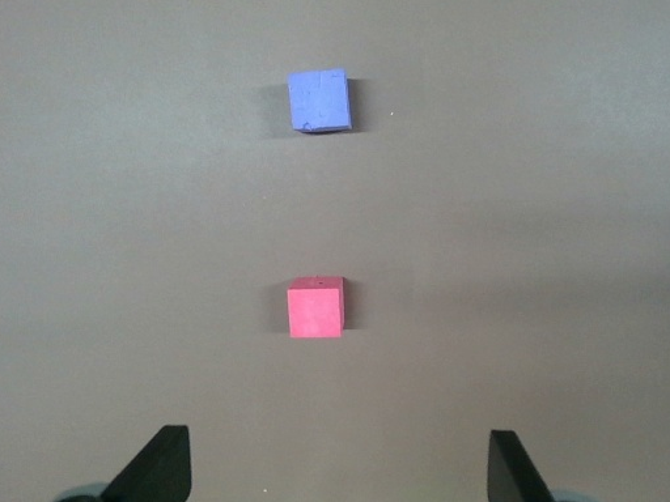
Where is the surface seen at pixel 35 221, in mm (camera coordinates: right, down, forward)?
(-372, -36, 659)

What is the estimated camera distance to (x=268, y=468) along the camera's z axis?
0.70m

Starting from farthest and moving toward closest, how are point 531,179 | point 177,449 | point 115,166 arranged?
1. point 115,166
2. point 531,179
3. point 177,449

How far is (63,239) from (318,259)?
322 mm

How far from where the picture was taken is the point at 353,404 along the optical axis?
26.33 inches

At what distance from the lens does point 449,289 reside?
0.63 meters

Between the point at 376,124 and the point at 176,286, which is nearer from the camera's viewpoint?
the point at 376,124

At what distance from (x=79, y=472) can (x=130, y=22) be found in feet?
1.96

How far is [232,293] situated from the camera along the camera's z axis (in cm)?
65.5

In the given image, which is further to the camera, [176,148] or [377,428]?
[377,428]

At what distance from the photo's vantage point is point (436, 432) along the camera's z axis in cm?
66.6

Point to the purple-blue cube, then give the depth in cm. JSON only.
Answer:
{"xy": [317, 101], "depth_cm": 54.6}

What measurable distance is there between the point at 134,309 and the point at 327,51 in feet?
1.32

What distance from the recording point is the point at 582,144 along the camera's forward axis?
1.925ft

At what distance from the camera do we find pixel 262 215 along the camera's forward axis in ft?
2.08

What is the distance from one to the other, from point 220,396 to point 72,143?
1.203 feet

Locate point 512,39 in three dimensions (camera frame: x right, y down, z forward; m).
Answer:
(0.204, -0.243, 0.574)

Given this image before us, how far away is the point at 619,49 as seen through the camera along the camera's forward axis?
1.855 feet

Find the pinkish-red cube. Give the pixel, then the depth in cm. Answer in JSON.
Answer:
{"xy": [314, 307], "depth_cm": 58.8}
